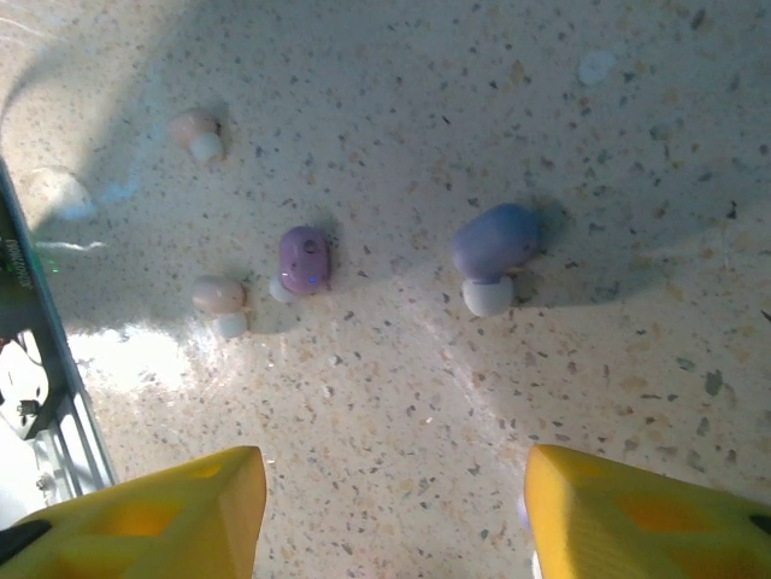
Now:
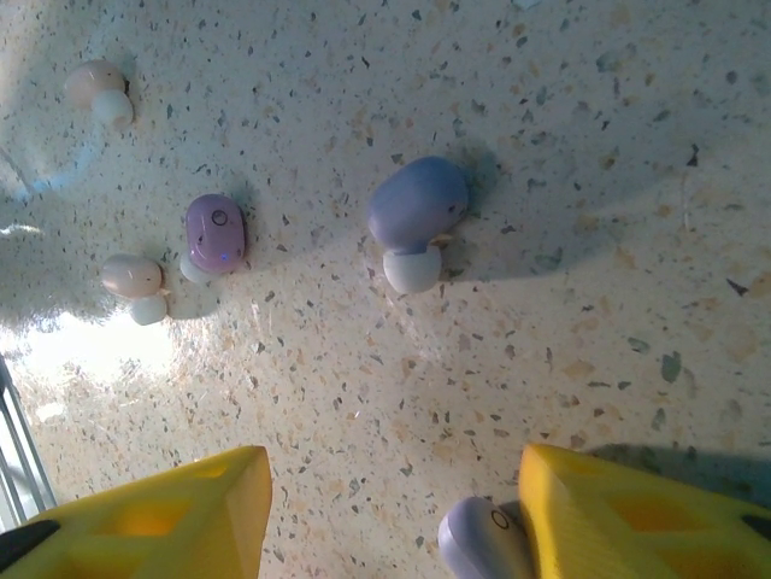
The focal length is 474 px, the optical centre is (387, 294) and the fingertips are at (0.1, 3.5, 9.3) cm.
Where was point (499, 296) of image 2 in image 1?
[562, 320]
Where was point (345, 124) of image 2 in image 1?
[425, 171]
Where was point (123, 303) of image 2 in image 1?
[204, 318]
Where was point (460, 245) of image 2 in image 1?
[529, 276]
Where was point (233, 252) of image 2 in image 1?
[319, 277]
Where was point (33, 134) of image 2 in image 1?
[122, 166]
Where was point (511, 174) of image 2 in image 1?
[575, 219]
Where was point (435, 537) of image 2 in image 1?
[499, 530]
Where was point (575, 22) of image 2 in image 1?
[632, 99]
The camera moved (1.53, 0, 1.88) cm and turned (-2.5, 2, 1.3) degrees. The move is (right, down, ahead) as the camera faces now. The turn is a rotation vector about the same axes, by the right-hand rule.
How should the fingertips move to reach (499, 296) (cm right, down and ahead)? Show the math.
In image 1: (562, 320)
Lens distortion: small
With the camera's turn undone = (562, 320) rotated by (2.5, -2, -1.3) degrees = (544, 295)
Shift in x = 544 - 499 = 45 px
Pixels from centre = 544 - 387 = 157 px
Depth = (focal length * move right - pixels from centre * move ahead) / shift = (474 * 1.53 - 157 * 1.88) / 45 = (725.22 - 295.16) / 45 = 430.06 / 45 = 9.6 cm
Right of the camera = (x - centre x) * depth / focal length = (499 - 387) * 9.6 / 474 = 2.3 cm
Down from the camera = (y - centre y) * depth / focal length = (296 - 294) * 9.6 / 474 = 0.0 cm
From the fingertips = (right, down, depth) - fingertips = (2.3, 0.0, 9.6) - (0.1, 3.5, 9.3) = (2.2, -3.5, 0.3) cm
If I closed now, would that point be between the fingertips? no
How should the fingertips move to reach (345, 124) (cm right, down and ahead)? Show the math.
In image 1: (425, 171)
Lens distortion: small
With the camera's turn undone = (425, 171) rotated by (2.5, -2, -1.3) degrees = (406, 148)
Shift in x = 406 - 345 = 61 px
Pixels from centre = 406 - 387 = 19 px
Depth = (focal length * move right - pixels from centre * move ahead) / shift = (474 * 1.53 - 19 * 1.88) / 61 = (725.22 - 35.72) / 61 = 689.5 / 61 = 11.3 cm
Right of the camera = (x - centre x) * depth / focal length = (345 - 387) * 11.3 / 474 = -1.0 cm
Down from the camera = (y - centre y) * depth / focal length = (124 - 294) * 11.3 / 474 = -4.1 cm
From the fingertips = (right, down, depth) - fingertips = (-1.0, -4.1, 11.3) - (0.1, 3.5, 9.3) = (-1.1, -7.6, 2.0) cm
If I closed now, would that point be between the fingertips? no
